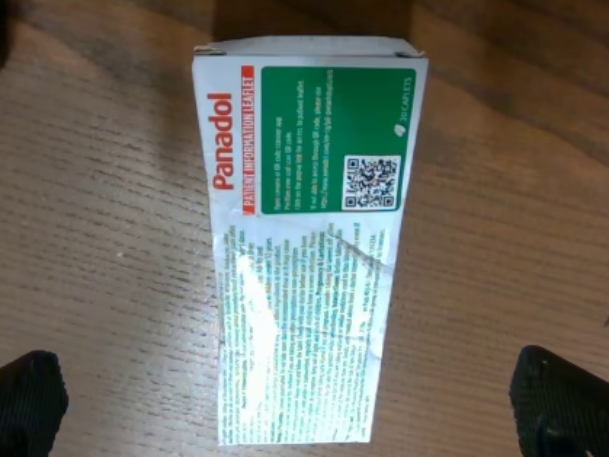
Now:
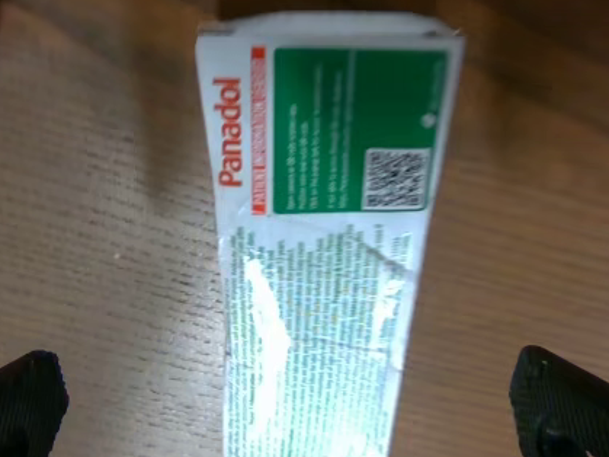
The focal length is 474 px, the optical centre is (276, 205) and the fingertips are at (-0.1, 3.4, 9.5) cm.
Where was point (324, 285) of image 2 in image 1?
[308, 279]
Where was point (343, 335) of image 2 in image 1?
[326, 324]
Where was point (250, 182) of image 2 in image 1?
[241, 186]
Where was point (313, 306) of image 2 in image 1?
[298, 297]
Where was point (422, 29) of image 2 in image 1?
[392, 50]
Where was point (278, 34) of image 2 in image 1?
[265, 54]
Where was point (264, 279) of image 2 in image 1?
[254, 273]
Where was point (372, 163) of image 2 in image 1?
[350, 168]
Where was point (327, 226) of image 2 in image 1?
[310, 225]
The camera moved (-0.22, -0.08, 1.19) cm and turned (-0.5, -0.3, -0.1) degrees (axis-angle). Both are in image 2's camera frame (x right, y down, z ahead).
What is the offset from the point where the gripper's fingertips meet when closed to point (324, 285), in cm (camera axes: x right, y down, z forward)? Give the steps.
In image 1: (308, 279)
Lens distortion: small
Without the rotation = (308, 279) rotated by (0.5, 0.3, 0.1) degrees = (310, 275)
Parallax in x = 310 - 324 = -14 px
Pixels from centre = 310 - 276 = 34 px
Depth = (focal length * move right - pixels from centre * move ahead) / parallax = (474 * (-0.22) - 34 * 1.19) / (-14) = (-104.28 - 40.46) / (-14) = -144.74 / (-14) = 10.3 cm
Right of the camera = (x - centre x) * depth / focal length = (324 - 276) * 10.3 / 474 = 1.0 cm
Down from the camera = (y - centre y) * depth / focal length = (285 - 205) * 10.3 / 474 = 1.7 cm
Offset = (right, down, depth) - fingertips = (1.0, 1.7, 10.3) - (-0.1, 3.4, 9.5) = (1.1, -1.7, 0.8) cm
Between the fingers? maybe
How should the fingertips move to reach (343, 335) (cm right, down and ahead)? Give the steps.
In image 1: (326, 324)
Lens distortion: small
Without the rotation = (326, 324) rotated by (0.5, 0.3, 0.1) degrees = (328, 320)
Parallax in x = 328 - 343 = -15 px
Pixels from centre = 328 - 276 = 52 px
Depth = (focal length * move right - pixels from centre * move ahead) / parallax = (474 * (-0.22) - 52 * 1.19) / (-15) = (-104.28 - 61.88) / (-15) = -166.16 / (-15) = 11.1 cm
Right of the camera = (x - centre x) * depth / focal length = (343 - 276) * 11.1 / 474 = 1.6 cm
Down from the camera = (y - centre y) * depth / focal length = (335 - 205) * 11.1 / 474 = 3.0 cm
Offset = (right, down, depth) - fingertips = (1.6, 3.0, 11.1) - (-0.1, 3.4, 9.5) = (1.7, -0.4, 1.6) cm
Between the fingers? no
